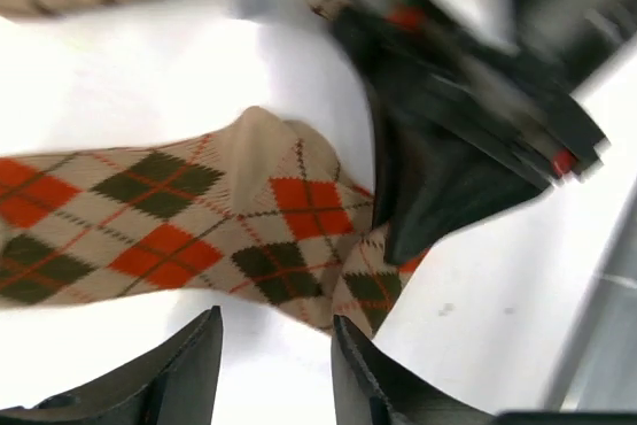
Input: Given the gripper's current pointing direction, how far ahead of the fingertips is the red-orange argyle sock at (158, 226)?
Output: Around 3.1 in forward.
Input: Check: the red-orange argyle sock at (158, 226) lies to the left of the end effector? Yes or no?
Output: yes
